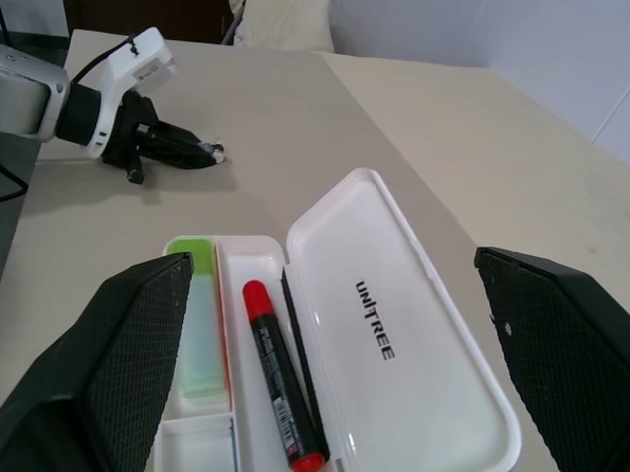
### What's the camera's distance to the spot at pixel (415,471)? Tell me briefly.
Close to 18.2 centimetres.

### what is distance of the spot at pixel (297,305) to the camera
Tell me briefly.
About 27.4 centimetres.

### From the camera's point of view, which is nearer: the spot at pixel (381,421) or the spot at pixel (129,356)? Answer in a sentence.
The closer one is the spot at pixel (129,356).

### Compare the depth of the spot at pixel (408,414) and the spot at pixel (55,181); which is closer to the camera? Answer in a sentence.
I'd say the spot at pixel (408,414).

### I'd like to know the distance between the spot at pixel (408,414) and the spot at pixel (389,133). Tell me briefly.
Approximately 40.3 centimetres.

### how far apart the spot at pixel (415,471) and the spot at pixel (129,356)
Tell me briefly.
Around 16.2 centimetres, point to point.

